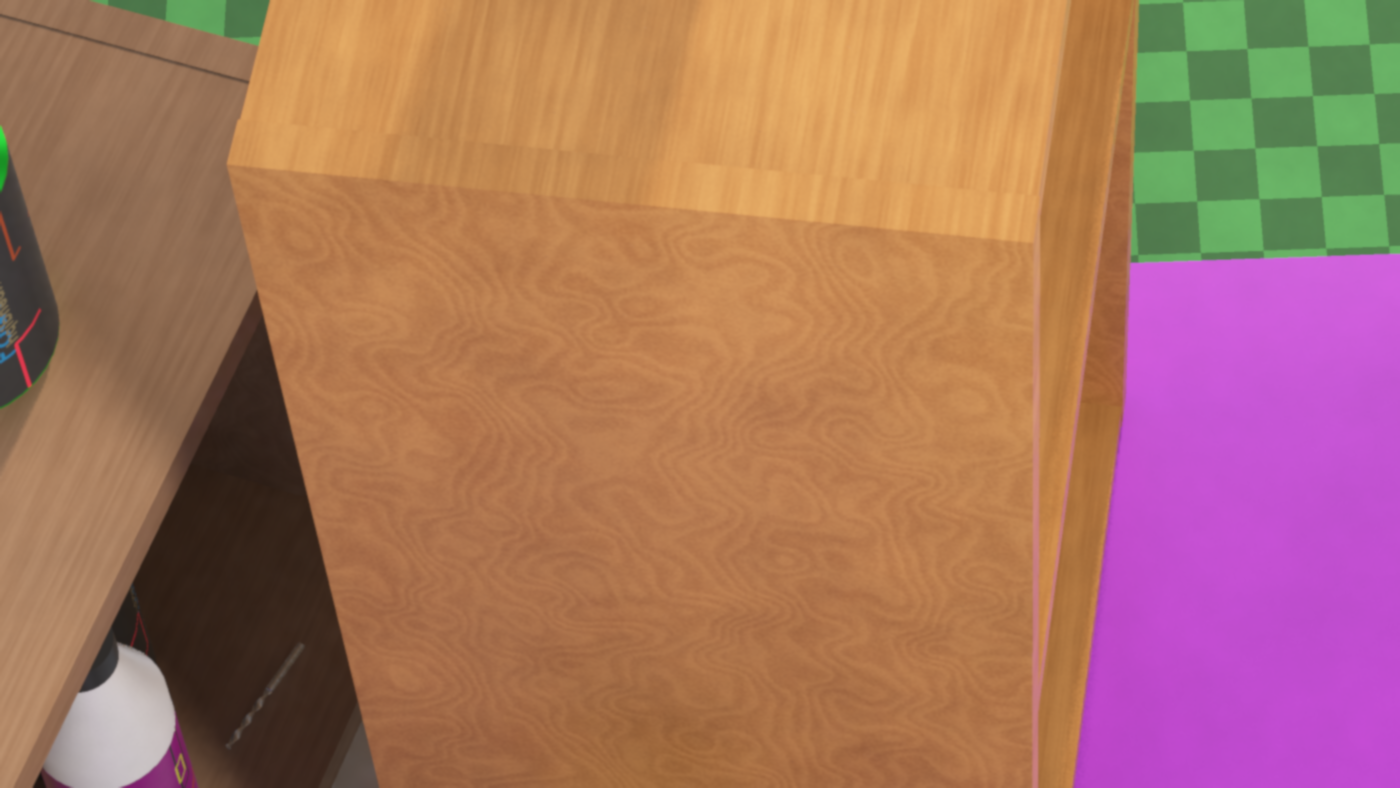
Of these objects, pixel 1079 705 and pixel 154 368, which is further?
pixel 1079 705

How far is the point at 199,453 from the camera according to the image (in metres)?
2.011

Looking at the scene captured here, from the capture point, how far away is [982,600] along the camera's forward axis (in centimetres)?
152.1

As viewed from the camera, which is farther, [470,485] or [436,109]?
[470,485]

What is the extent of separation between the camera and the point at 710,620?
156.0cm

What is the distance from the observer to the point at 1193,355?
2042mm

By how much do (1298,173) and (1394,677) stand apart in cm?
130.3

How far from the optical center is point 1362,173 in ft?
10.569

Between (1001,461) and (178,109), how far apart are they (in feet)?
1.397

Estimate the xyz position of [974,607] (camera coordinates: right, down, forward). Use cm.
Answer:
(8.7, 6.8, 152.6)

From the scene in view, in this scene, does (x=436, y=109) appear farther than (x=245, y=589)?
No

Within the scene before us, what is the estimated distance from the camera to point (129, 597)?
1.901m

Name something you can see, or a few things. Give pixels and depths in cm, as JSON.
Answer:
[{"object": "bottle", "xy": [120, 729], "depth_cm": 181.0}]

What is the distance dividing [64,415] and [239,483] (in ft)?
1.119

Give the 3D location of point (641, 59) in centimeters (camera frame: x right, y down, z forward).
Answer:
(-1.7, -9.6, 138.8)

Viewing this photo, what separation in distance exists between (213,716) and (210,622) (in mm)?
44

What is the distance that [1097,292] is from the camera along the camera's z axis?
194.0cm

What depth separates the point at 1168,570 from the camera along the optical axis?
1.987 meters
